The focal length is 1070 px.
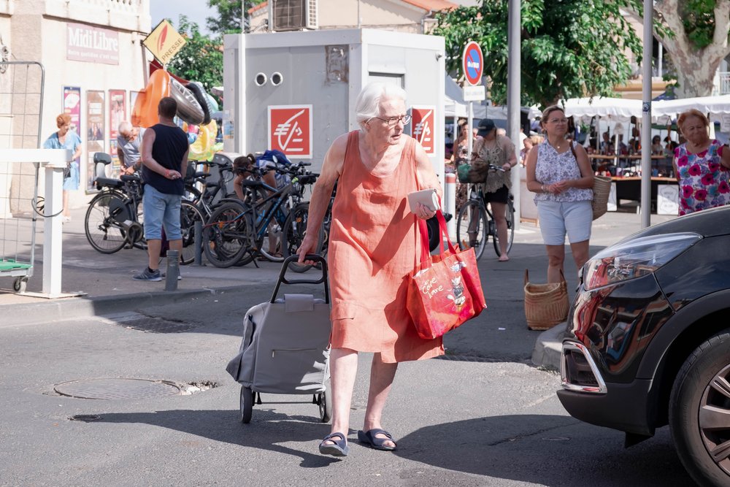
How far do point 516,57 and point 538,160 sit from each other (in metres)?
9.80

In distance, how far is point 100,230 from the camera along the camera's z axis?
45.4 ft

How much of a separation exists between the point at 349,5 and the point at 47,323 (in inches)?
2191

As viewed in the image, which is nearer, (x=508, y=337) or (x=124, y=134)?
(x=508, y=337)

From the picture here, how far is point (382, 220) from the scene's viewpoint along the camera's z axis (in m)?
5.14

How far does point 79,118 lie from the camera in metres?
21.3

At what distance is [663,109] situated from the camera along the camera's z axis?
24938 millimetres

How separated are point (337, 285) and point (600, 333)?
126cm

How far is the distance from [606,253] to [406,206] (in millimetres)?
1011

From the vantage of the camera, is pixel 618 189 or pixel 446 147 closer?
pixel 618 189

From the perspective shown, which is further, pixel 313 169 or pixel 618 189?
pixel 618 189

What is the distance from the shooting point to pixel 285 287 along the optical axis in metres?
11.3

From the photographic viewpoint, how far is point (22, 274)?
391 inches

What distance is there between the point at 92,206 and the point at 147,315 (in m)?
4.64

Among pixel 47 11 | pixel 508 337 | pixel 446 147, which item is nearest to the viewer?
pixel 508 337

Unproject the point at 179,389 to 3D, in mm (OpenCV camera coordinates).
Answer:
(-1158, 914, 6680)

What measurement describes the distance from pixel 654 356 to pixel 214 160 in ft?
36.6

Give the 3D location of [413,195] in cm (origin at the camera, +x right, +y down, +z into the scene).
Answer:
(23, -23, 503)

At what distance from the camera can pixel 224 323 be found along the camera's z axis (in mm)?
9227

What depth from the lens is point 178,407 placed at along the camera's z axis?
241 inches

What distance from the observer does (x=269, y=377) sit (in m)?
5.50

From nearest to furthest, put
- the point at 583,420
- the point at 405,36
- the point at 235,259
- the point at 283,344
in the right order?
1. the point at 583,420
2. the point at 283,344
3. the point at 235,259
4. the point at 405,36

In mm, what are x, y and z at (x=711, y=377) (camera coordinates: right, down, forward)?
(1362, 525, 4195)
